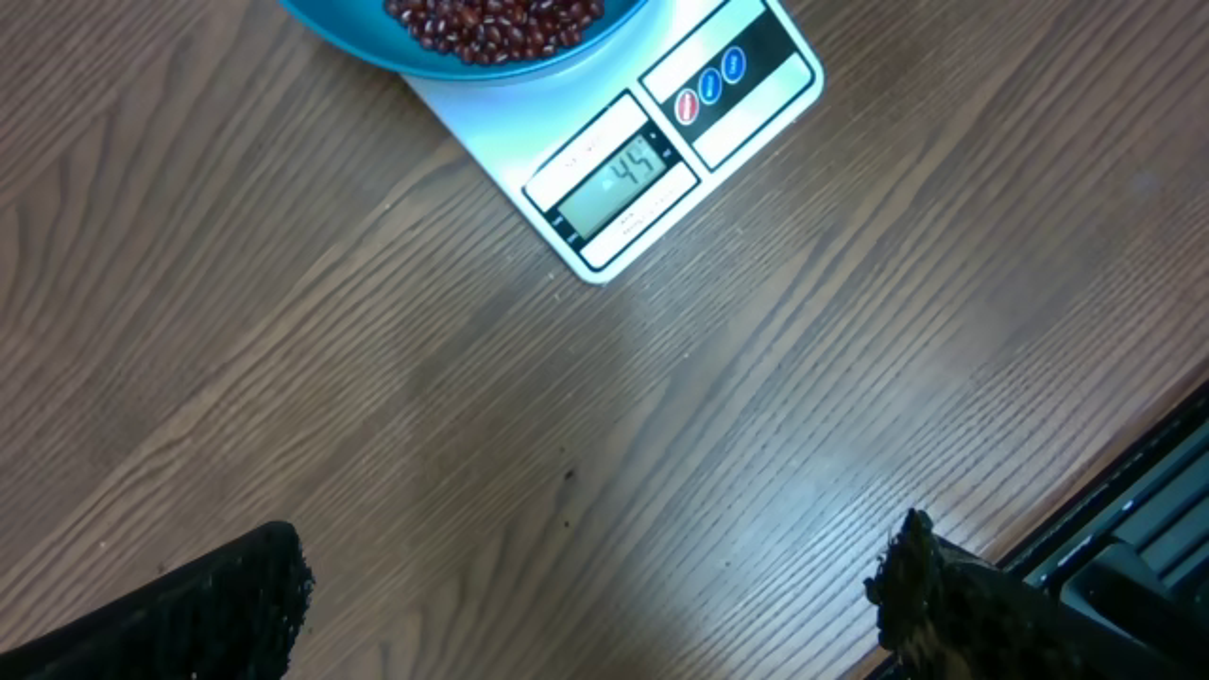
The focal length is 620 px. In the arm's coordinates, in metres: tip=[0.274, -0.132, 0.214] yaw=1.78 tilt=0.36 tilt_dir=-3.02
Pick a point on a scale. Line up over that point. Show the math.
Scale: at (607, 138)
Spot straight below the gripper: (590, 364)
Gap right in the picture ≈ 0.007 m
Gap up in the picture ≈ 0.108 m
Picture right, in the arm's axes = (cos(yaw), sin(yaw)) = (cos(1.78), sin(1.78)) = (-0.208, 0.978)
Picture up, in the arm's axes = (-sin(yaw), cos(yaw)) = (-0.978, -0.208)
Move = gap right × picture right + gap up × picture up = 0.007 × (-0.208, 0.978) + 0.108 × (-0.978, -0.208) = (-0.107, -0.016) m
Target = tip + move = (0.274, -0.132) + (-0.107, -0.016) = (0.167, -0.148) m
Length of the move = √((-0.107)² + (-0.016)²) = 0.108 m
Lined up already (within 0.02 m)? 0.108 ≥ 0.02, so no
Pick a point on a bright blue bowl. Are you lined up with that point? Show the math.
Bright blue bowl: at (367, 44)
Spot straight below the gripper: (590, 364)
Gap right in the picture ≈ -0.082 m
Gap up in the picture ≈ 0.126 m
Picture right, in the arm's axes = (cos(yaw), sin(yaw)) = (cos(1.78), sin(1.78)) = (-0.208, 0.978)
Picture up, in the arm's axes = (-sin(yaw), cos(yaw)) = (-0.978, -0.208)
Move = gap right × picture right + gap up × picture up = -0.082 × (-0.208, 0.978) + 0.126 × (-0.978, -0.208) = (-0.106, -0.106) m
Target = tip + move = (0.274, -0.132) + (-0.106, -0.106) = (0.168, -0.238) m
Length of the move = √((-0.106)² + (-0.106)²) = 0.150 m
Lined up (within 0.02 m)? 0.150 ≥ 0.02, so no
